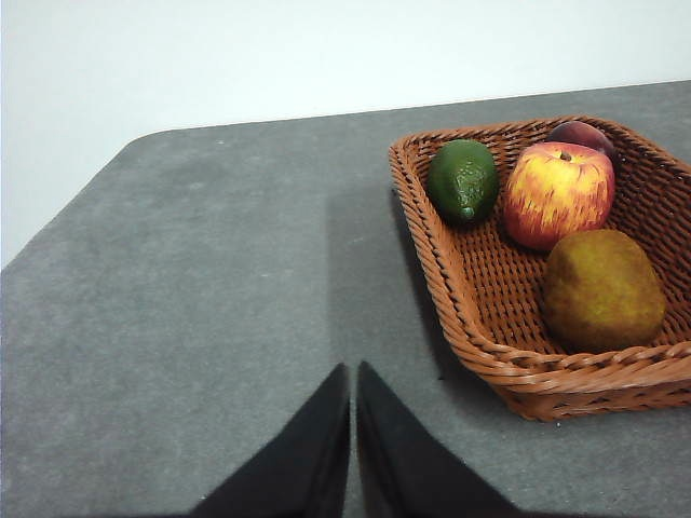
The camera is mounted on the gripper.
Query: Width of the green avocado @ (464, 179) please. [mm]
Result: 54 millimeters, roughly.
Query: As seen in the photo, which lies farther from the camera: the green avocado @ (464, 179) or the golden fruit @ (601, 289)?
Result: The green avocado lies farther out.
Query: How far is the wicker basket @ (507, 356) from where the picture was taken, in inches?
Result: About 7.9 inches.
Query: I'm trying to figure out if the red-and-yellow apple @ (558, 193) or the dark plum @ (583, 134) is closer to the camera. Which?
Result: The red-and-yellow apple is nearer.
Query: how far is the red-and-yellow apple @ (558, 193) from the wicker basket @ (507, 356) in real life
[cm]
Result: Just about 15.1 centimeters.
